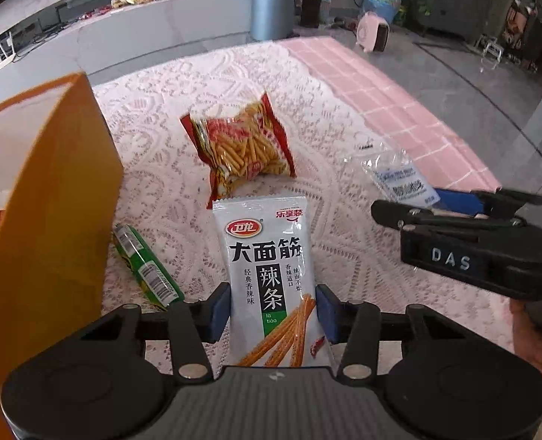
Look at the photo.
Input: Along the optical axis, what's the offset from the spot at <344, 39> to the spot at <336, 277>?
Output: -127.8cm.
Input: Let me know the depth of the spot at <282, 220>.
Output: 16.3cm.
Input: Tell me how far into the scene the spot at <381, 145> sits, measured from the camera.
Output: 29.4cm.
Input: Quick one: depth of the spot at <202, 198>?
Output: 23.9cm.
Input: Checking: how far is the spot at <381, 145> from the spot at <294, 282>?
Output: 21.9cm.
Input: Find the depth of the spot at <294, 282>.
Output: 14.8cm.
